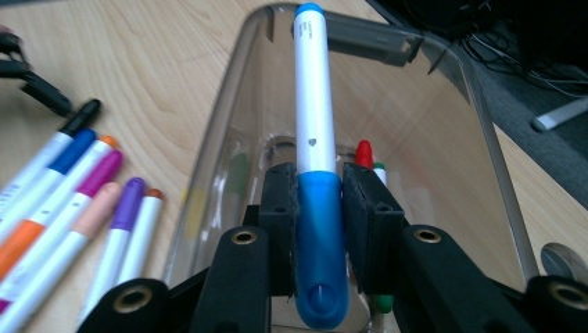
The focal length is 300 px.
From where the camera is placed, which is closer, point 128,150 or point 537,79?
point 128,150

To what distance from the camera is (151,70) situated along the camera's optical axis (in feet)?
1.098

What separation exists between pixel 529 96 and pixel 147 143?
69.17 inches

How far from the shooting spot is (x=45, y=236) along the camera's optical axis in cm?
22.0

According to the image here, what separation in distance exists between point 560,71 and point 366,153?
1.911 meters

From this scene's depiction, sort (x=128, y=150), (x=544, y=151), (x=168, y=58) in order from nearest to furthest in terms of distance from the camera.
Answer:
(x=128, y=150)
(x=168, y=58)
(x=544, y=151)

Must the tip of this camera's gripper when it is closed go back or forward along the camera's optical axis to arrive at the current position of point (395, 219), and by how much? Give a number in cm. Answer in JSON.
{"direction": "back", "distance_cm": 4.2}

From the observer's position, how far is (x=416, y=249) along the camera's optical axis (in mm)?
63

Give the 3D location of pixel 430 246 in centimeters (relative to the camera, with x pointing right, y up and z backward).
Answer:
(2.9, -1.7, -6.3)

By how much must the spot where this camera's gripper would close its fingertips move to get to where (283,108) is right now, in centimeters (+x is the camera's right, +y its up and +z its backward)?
(-1.8, 6.3, -18.3)

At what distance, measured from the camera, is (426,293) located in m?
0.055

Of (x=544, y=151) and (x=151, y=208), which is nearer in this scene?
(x=151, y=208)

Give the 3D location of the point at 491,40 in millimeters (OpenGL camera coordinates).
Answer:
(1075, 682, -1621)

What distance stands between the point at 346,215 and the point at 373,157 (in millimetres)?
228

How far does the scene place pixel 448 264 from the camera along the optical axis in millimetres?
58

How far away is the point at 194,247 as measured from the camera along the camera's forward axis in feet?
0.403

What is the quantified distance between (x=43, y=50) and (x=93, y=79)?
7.0 cm

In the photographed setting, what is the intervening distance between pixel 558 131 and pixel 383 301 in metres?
1.600

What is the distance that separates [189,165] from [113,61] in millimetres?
162

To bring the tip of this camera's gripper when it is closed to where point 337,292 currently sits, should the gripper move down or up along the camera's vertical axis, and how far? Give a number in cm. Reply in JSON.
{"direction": "down", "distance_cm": 2.8}

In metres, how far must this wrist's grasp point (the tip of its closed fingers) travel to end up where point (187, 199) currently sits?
0.060

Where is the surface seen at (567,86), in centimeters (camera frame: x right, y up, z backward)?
(138.2, 40.2, -150.8)

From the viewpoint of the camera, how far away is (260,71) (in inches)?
9.03

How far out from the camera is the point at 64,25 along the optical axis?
347 millimetres

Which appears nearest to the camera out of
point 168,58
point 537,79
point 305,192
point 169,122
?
point 305,192

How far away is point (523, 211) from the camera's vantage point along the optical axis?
31.8 centimetres

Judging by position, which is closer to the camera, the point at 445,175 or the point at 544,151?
the point at 445,175
